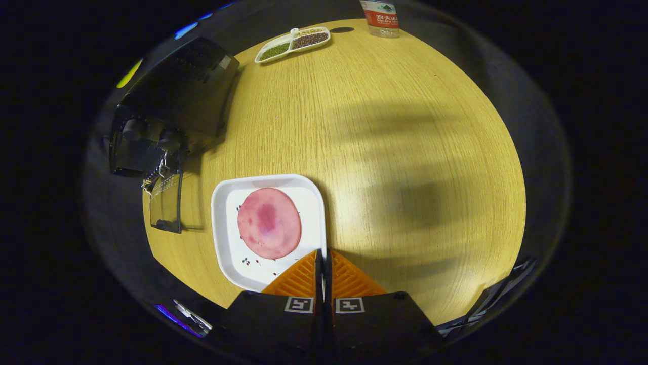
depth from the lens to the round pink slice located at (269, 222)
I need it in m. 0.15 metres or so.
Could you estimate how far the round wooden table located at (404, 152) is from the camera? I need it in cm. 13 centimetres, roughly.
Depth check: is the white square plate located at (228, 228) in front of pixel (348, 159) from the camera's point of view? no
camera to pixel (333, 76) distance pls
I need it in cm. Roughly 16 centimetres.
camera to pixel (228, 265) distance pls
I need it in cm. The camera is 15 centimetres from pixel (228, 265).
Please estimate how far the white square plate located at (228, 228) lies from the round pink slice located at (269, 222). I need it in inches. That's roughly 3 inches.
